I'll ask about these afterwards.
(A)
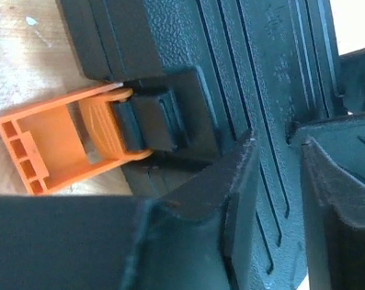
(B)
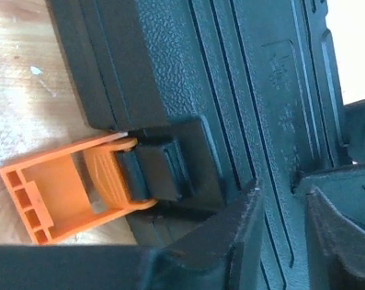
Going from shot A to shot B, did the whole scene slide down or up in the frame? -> down
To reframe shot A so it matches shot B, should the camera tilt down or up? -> up
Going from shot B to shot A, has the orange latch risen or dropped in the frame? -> risen
